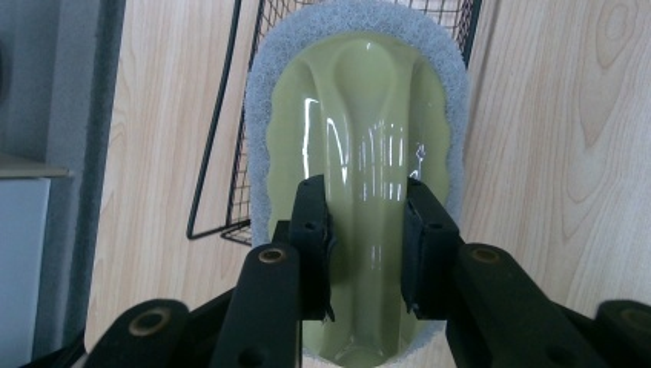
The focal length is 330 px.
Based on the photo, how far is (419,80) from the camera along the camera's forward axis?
0.098m

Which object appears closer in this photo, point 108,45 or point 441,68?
point 441,68

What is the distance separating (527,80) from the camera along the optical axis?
253 millimetres

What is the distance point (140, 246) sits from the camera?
387 mm

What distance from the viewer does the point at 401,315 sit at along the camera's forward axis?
92mm

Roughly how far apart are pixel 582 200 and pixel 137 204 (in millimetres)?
432

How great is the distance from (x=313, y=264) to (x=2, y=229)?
59.87 inches

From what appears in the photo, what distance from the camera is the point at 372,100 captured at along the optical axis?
0.085 meters

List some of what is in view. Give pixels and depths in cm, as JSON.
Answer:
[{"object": "pale green scrubber", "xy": [356, 115], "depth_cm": 8.5}]

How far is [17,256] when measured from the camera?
119.1cm

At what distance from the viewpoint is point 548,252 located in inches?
9.99

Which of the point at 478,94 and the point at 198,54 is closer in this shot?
the point at 478,94

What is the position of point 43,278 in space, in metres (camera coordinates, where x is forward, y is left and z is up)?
(1.270, 1.084, -0.362)

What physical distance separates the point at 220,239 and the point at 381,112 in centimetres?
30.3

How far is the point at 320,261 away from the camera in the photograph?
0.077 metres

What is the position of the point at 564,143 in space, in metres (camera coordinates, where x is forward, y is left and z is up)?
(0.247, -0.178, 0.031)

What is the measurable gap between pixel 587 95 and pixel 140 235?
1.474 feet

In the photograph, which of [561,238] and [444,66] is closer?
[444,66]
